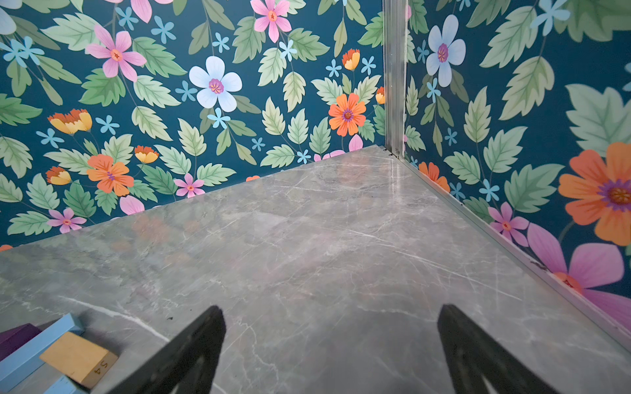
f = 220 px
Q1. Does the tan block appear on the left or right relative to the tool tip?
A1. left

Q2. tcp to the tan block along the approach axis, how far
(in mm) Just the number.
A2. 62

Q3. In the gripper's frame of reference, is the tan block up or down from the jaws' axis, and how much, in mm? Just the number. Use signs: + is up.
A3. -142

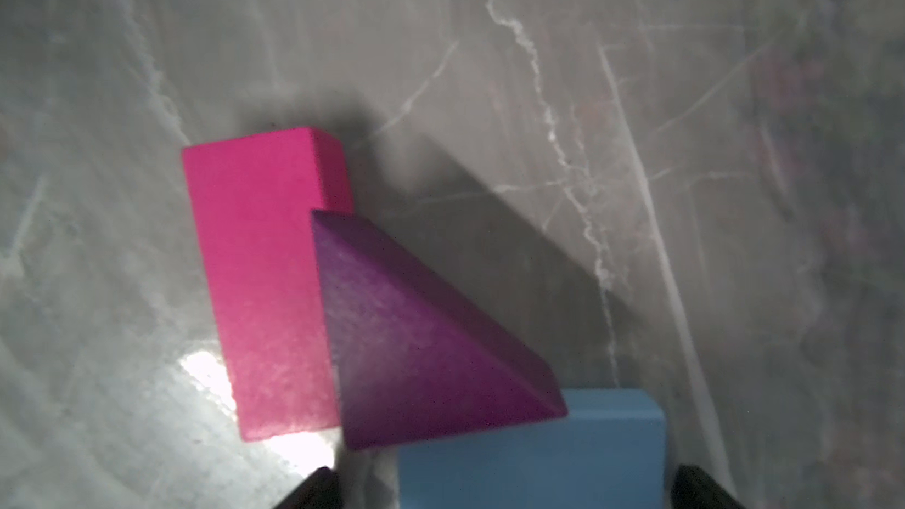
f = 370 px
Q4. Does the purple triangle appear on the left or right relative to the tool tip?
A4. left

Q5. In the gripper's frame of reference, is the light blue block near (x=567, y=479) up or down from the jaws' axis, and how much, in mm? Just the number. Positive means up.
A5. +17

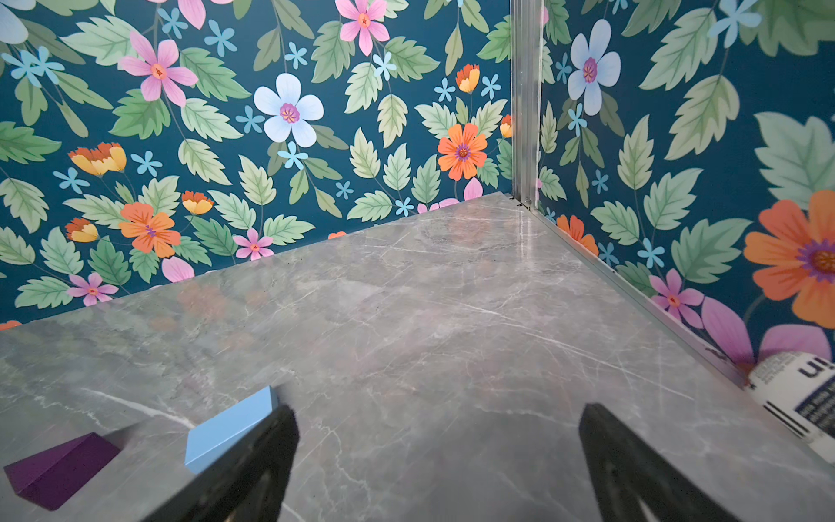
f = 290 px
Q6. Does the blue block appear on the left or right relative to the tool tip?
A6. left

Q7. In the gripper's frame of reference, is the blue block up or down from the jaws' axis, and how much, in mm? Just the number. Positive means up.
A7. -125

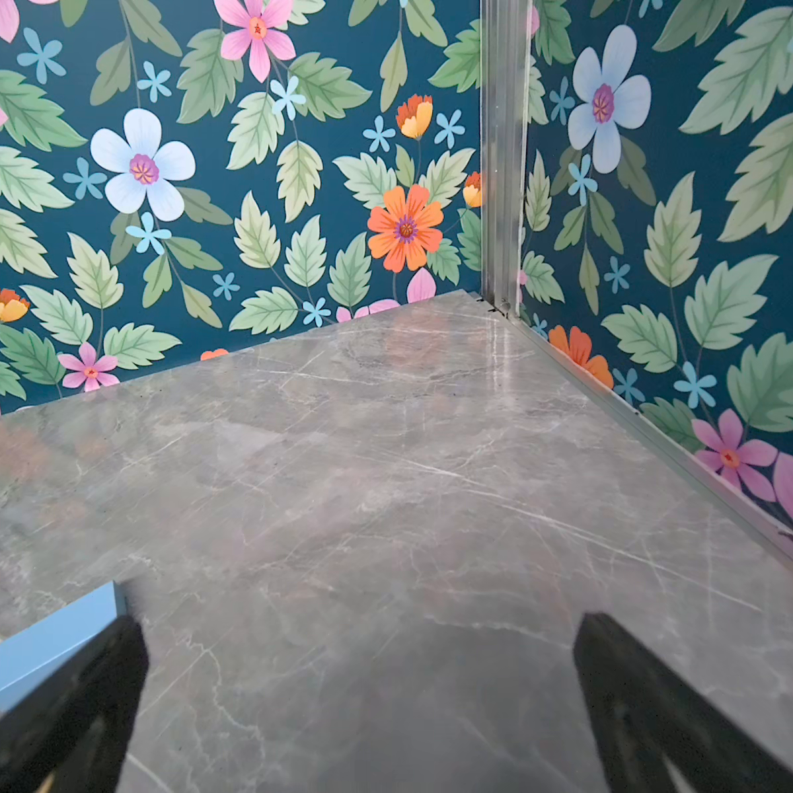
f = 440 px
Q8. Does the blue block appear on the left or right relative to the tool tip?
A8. left

